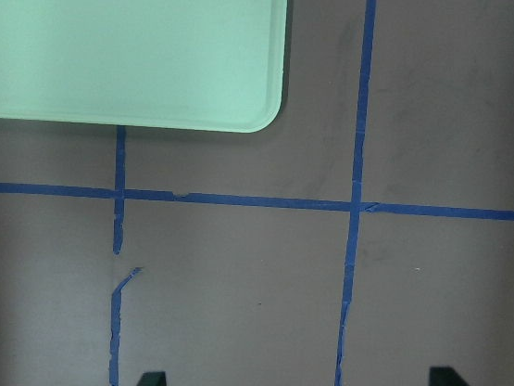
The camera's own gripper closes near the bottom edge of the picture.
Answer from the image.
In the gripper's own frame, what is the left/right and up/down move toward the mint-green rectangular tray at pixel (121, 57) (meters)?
Left 0.152 meters, up 0.193 meters.

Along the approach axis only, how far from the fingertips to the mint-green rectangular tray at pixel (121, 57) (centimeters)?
27.8 centimeters.

